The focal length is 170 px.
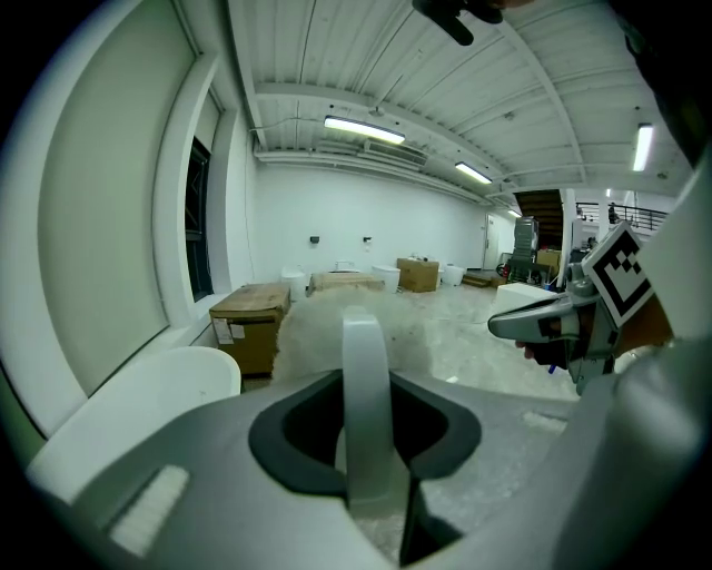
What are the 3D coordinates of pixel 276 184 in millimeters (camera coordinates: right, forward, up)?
(-1356, 2395, 1715)

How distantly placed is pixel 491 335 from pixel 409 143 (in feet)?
9.905

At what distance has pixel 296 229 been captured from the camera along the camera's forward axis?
2.707 metres

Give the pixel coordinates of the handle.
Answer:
(364, 390)

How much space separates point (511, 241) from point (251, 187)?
7.584 m

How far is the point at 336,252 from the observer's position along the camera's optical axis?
304.8 centimetres

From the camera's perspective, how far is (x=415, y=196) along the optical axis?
129.47 inches

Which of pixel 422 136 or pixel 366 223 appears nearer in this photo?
pixel 422 136

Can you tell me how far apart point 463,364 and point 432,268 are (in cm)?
224.6

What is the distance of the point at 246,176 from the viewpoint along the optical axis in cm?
174.1

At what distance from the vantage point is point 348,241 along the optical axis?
3075mm

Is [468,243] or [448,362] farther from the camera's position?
[468,243]

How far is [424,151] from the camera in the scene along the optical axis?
2.252m

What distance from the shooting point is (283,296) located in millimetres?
1146

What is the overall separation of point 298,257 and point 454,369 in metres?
2.723

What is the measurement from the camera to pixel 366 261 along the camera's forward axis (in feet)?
10.789

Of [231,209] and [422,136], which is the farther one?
[422,136]

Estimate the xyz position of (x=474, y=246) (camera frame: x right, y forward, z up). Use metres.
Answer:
(3.420, 4.267, 1.172)
